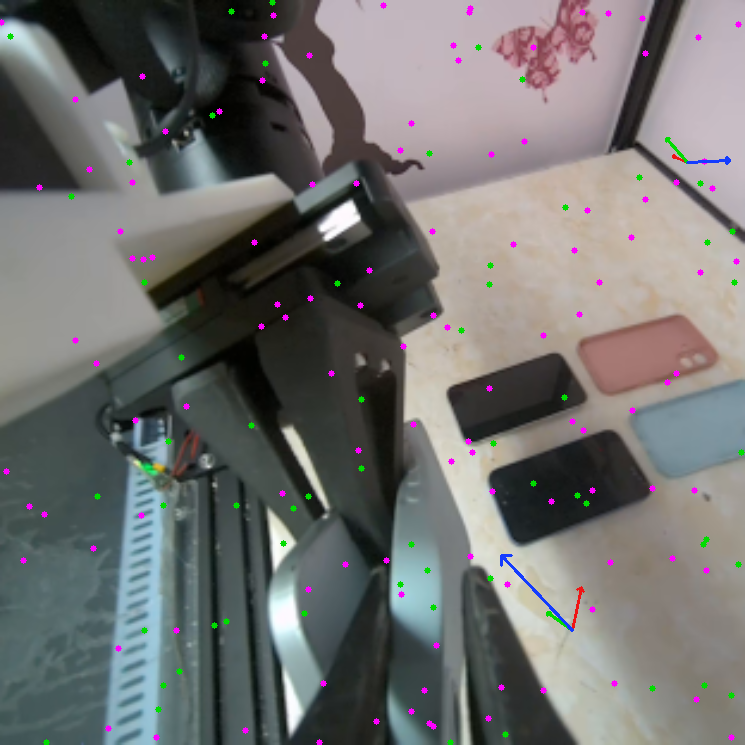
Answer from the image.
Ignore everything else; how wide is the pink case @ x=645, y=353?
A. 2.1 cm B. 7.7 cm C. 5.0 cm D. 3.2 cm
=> B
